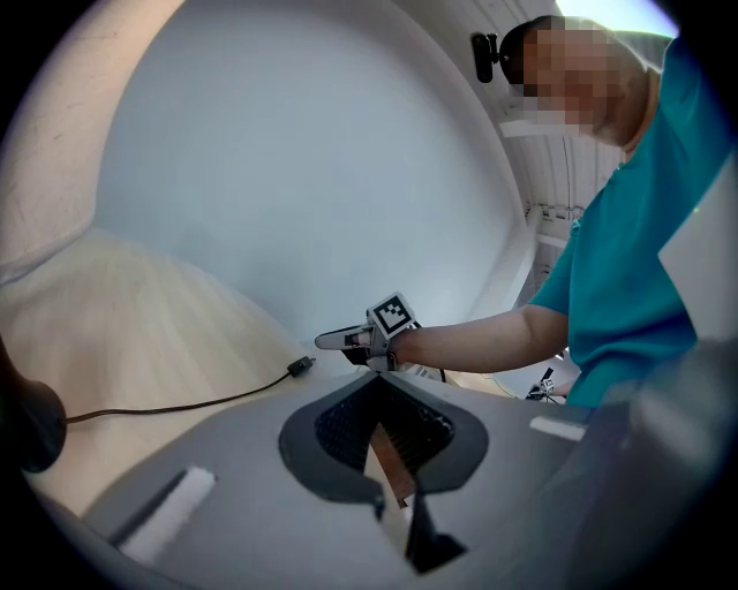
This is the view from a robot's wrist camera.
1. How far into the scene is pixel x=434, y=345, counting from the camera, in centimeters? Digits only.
31.7
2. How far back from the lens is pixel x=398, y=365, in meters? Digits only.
0.332
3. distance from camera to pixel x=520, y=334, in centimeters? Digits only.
26.3
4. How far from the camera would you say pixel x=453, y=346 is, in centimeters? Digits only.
30.5
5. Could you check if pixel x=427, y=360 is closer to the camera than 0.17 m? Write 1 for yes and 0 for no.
0
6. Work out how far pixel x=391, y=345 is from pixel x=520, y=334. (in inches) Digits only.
9.8
